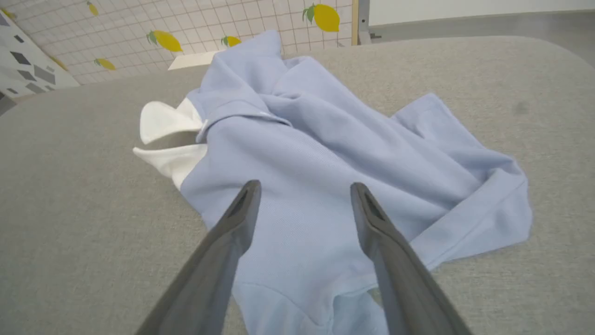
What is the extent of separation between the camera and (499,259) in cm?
16.0

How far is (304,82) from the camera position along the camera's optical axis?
0.244 meters

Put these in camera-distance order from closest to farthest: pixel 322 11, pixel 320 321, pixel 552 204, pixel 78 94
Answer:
pixel 320 321, pixel 552 204, pixel 78 94, pixel 322 11

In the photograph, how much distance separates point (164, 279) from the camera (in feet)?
0.596

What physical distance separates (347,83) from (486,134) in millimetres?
156

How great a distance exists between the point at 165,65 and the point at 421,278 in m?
1.137

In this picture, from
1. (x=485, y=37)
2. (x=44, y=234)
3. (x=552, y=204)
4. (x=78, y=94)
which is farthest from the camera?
(x=78, y=94)

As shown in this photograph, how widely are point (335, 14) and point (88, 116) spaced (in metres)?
0.722

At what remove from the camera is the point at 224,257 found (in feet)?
0.234

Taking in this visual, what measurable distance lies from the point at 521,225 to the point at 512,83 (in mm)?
183

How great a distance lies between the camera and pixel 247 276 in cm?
16.9

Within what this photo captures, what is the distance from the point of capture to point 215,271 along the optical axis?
0.066 m

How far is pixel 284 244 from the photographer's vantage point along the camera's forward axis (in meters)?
0.175

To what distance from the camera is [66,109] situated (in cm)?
36.8

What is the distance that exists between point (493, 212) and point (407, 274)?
0.150 meters

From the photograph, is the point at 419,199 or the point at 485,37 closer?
the point at 419,199

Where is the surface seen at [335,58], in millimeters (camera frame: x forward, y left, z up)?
(327, -55, 154)

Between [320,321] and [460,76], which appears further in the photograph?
[460,76]

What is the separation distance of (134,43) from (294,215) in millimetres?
1064

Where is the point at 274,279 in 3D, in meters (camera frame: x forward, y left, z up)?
(0.167, 0.017, -0.083)

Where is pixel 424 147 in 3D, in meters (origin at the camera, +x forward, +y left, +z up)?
(0.191, -0.106, 0.016)

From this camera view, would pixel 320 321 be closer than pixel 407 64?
Yes

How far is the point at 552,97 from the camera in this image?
0.770ft
